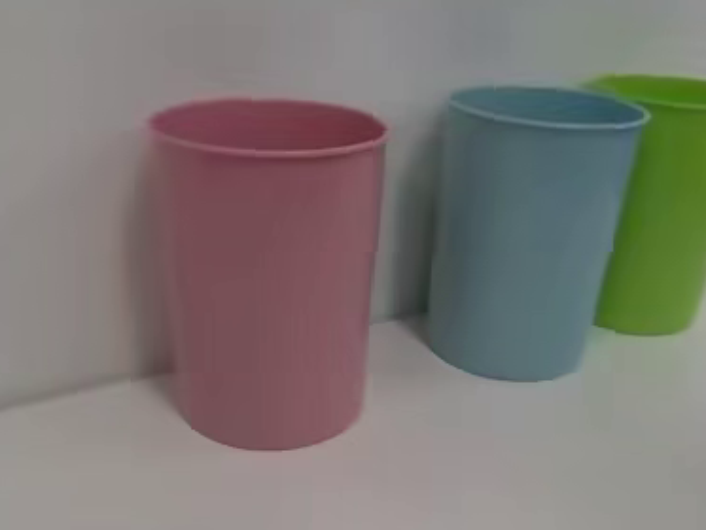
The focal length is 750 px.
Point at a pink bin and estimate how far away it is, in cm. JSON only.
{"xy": [271, 241], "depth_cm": 46.7}
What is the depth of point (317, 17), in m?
0.569
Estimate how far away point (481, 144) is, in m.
0.578
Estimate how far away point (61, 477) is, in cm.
52.2
